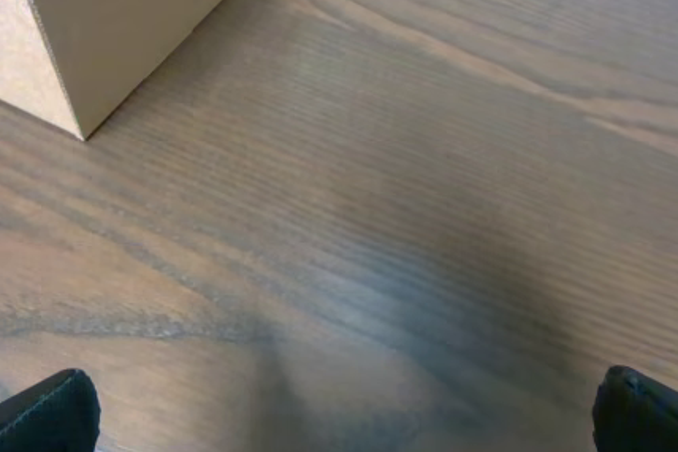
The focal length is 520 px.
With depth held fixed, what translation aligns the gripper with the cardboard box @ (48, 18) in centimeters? left by 10.1 centimetres / up by 6.2 centimetres
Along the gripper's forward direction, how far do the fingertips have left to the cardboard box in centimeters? approx. 11.5 centimetres
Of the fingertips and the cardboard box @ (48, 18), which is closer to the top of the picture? the cardboard box @ (48, 18)
